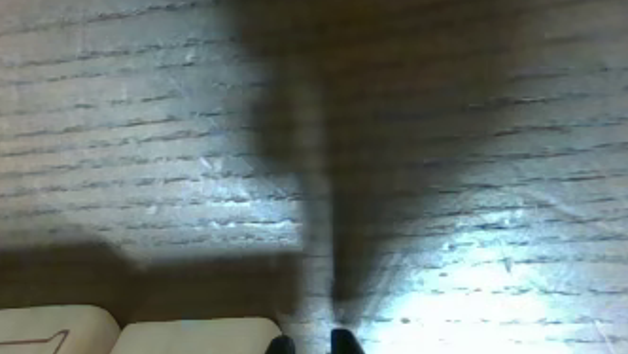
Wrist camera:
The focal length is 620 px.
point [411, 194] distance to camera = 8.7 cm.
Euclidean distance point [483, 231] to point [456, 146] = 1.5 cm.
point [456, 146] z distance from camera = 8.1 cm.
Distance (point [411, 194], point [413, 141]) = 0.9 cm.
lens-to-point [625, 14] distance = 6.9 cm.
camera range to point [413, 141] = 8.2 cm.
